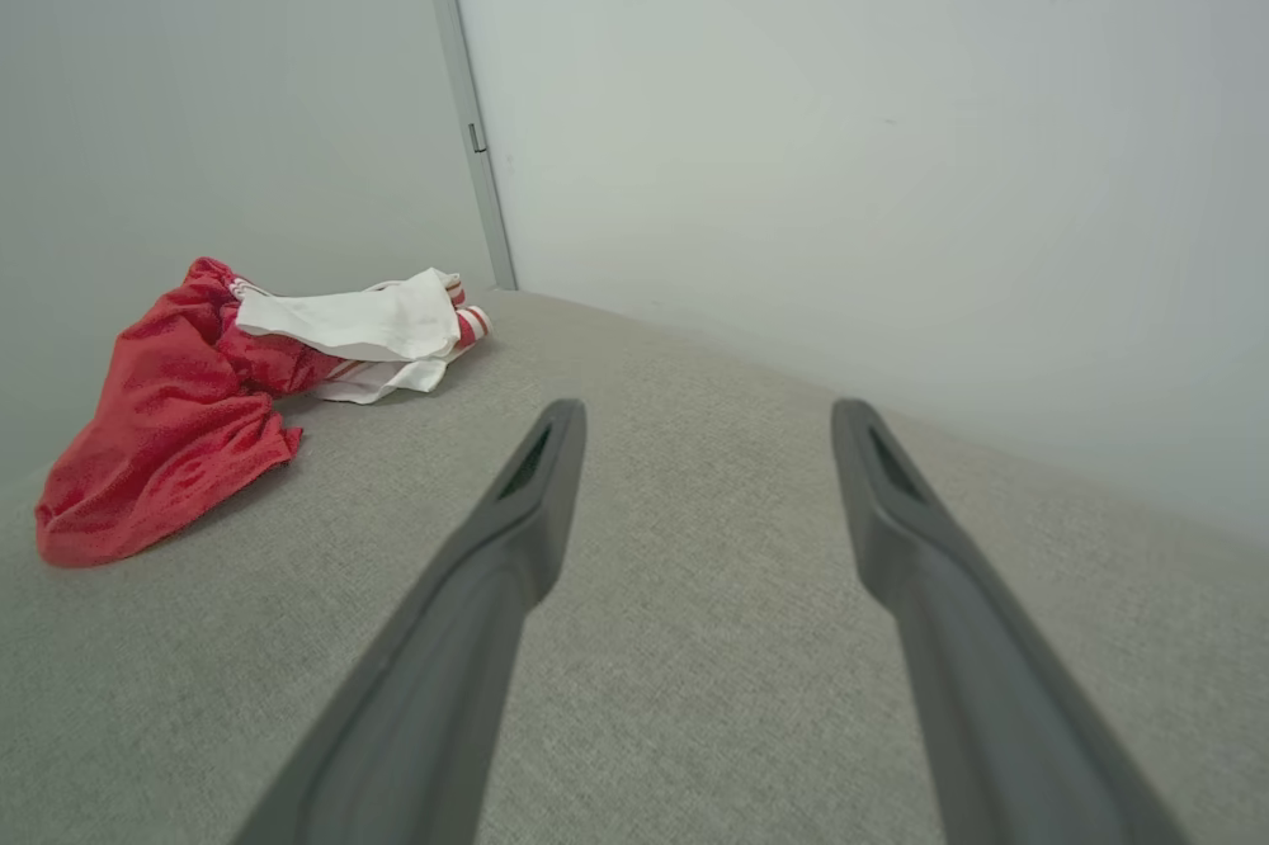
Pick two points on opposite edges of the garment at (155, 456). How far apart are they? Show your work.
Physical span ~ 15.5 cm
Opposite edges: (67, 565), (253, 337)
Apparent span = sqrt((253 - 67)**2 + (565 - 337)**2) = 294 px
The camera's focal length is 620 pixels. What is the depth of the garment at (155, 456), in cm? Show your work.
Distance = focal length * physical span / apparent span = 620 * 15.5 / 294 = 32.7 cm
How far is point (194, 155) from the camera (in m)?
0.581
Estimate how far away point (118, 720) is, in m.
0.239
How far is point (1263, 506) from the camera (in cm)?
42.7
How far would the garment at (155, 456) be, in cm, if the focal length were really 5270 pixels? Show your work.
Distance = focal length * physical span / apparent span = 5270 * 15.5 / 294 = 277.8 cm
